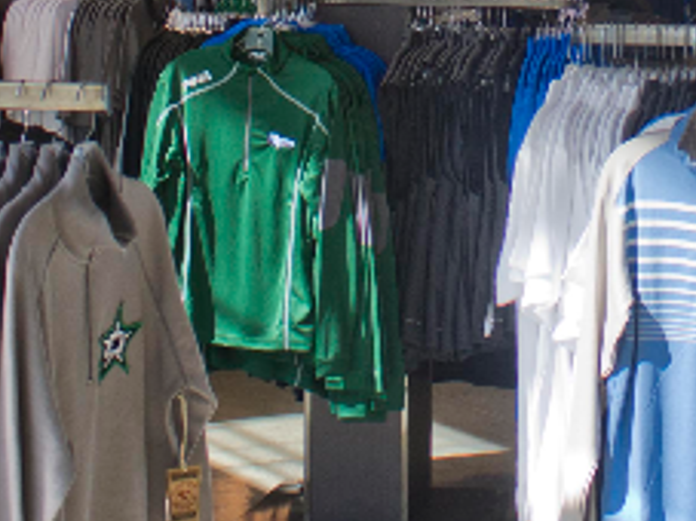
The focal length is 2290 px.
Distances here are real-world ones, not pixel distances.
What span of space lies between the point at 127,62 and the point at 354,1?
1.20 metres

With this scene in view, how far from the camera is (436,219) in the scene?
4.58 meters

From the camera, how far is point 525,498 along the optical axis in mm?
3833

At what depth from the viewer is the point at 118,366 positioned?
268 cm

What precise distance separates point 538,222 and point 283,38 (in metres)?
0.91

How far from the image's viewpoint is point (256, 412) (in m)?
6.83

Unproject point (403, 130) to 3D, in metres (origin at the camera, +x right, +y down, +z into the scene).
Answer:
(0.11, -0.26, 4.61)

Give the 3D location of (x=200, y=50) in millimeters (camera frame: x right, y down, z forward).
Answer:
(-284, -412, 4552)

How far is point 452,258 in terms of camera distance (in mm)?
4578

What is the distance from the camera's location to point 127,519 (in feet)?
8.95

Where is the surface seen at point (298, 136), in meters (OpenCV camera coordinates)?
(-0.09, -0.24, 4.39)

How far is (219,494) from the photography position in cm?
576

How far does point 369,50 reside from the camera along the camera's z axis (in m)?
5.17

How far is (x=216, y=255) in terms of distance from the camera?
14.7 feet
